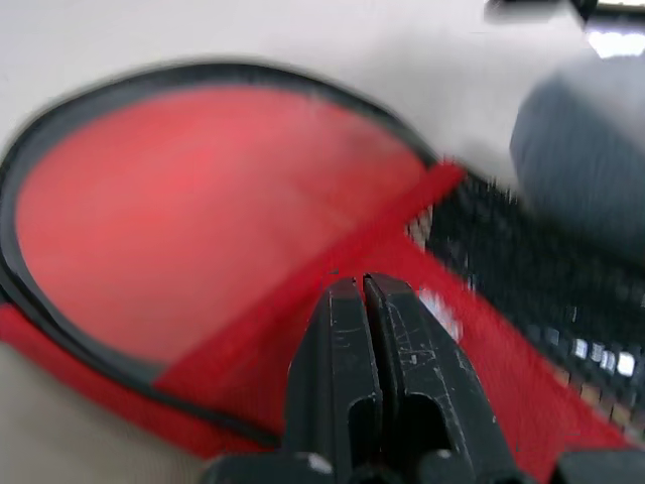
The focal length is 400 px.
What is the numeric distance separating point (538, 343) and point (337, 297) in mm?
61

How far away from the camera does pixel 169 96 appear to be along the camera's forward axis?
0.600 ft

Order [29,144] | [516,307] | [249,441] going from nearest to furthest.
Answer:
[249,441]
[516,307]
[29,144]

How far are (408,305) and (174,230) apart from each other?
8.8 cm

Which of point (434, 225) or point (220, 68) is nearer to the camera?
point (434, 225)

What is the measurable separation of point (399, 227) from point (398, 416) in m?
0.079

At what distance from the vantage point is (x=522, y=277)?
0.381 feet

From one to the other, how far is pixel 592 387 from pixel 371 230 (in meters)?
0.074

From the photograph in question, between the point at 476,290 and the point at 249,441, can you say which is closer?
the point at 249,441

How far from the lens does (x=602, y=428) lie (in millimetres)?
87

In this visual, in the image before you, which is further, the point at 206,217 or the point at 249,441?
the point at 206,217

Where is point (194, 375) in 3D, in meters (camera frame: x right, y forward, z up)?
(-0.030, 0.092, -0.030)

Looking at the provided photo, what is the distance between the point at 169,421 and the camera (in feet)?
0.281

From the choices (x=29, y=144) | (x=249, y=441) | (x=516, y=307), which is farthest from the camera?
(x=29, y=144)

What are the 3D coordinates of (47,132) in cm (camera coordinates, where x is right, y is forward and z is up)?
(-11.0, 15.6, 4.5)

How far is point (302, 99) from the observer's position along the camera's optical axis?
0.189 meters

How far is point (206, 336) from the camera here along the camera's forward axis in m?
0.100

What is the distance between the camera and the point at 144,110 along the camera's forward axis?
6.85 inches

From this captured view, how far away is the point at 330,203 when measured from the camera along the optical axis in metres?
0.145

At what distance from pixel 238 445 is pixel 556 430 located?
6.7cm

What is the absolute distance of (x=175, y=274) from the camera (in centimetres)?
11.7

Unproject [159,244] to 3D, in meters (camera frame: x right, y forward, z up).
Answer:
(-0.052, 0.127, 0.000)

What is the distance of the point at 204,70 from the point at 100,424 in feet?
0.547
